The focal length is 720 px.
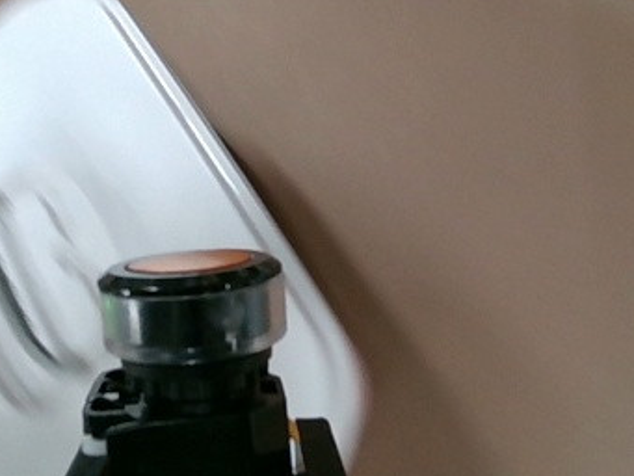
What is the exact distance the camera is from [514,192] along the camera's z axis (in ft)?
1.512

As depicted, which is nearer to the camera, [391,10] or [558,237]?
[558,237]

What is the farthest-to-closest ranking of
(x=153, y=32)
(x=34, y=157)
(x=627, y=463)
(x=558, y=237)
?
(x=153, y=32), (x=558, y=237), (x=627, y=463), (x=34, y=157)

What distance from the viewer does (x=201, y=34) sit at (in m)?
0.555

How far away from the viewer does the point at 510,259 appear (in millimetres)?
455

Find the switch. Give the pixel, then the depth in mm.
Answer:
[188,348], 122 mm

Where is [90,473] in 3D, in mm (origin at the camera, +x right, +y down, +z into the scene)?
(-42, 44, 134)

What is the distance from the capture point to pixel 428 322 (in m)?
0.463

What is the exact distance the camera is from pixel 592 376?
43.0 cm

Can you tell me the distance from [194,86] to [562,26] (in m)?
0.266

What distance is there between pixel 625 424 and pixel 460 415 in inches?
3.54

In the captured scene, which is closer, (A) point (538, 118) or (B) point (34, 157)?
(B) point (34, 157)

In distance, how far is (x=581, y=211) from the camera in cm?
44.7

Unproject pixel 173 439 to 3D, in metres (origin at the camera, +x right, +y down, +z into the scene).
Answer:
(-0.025, 0.035, 0.125)

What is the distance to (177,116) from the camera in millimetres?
368

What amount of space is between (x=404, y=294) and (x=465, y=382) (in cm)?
6.5

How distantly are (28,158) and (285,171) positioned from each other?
0.183 meters

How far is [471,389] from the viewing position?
449mm
